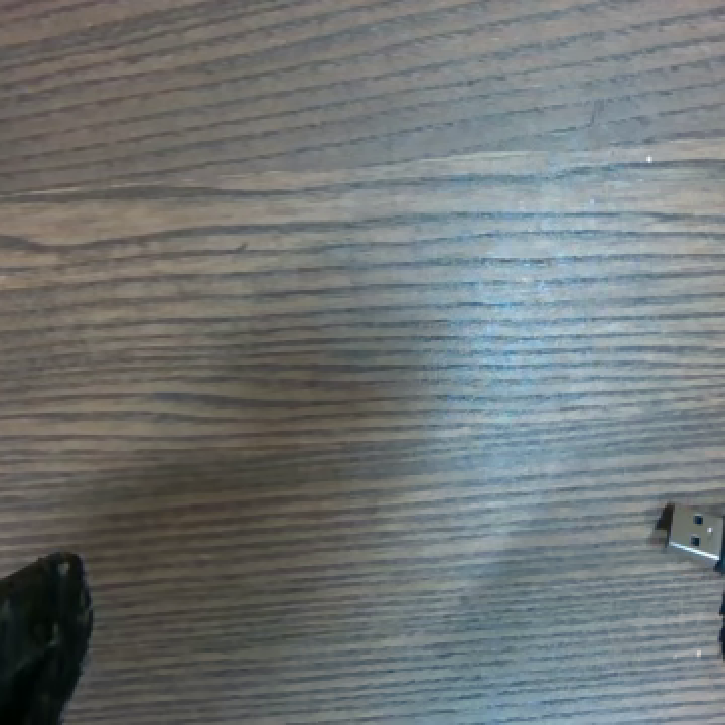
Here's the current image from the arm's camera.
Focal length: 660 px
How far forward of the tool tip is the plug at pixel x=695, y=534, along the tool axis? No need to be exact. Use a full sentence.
The forward offset of the plug at pixel x=695, y=534 from the gripper's fingertips along the gripper's pointing direction is 2 inches.

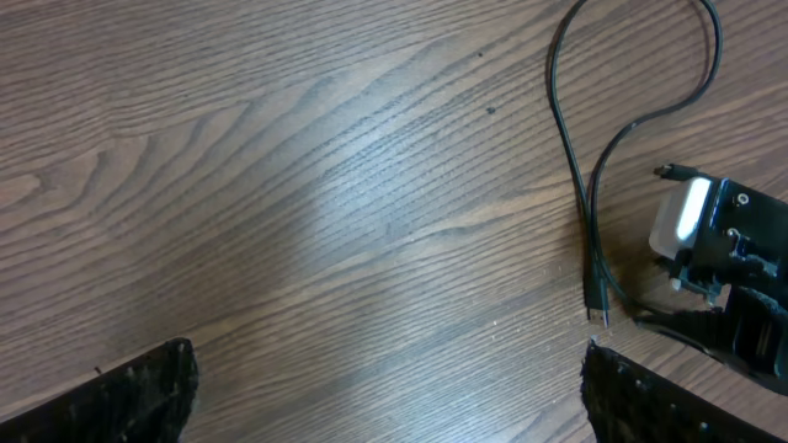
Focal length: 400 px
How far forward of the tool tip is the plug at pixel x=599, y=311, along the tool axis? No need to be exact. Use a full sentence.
The forward offset of the plug at pixel x=599, y=311 from the gripper's fingertips along the gripper's pointing direction is 7 inches.

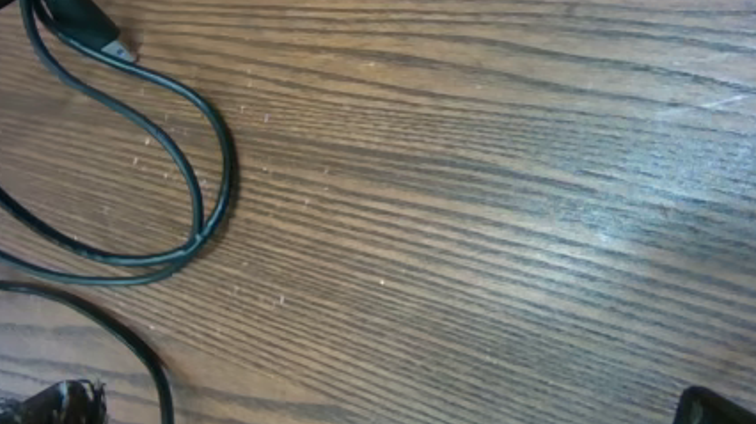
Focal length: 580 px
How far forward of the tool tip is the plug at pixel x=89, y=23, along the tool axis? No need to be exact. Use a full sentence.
The forward offset of the plug at pixel x=89, y=23 from the gripper's fingertips along the gripper's pointing direction is 8 inches.

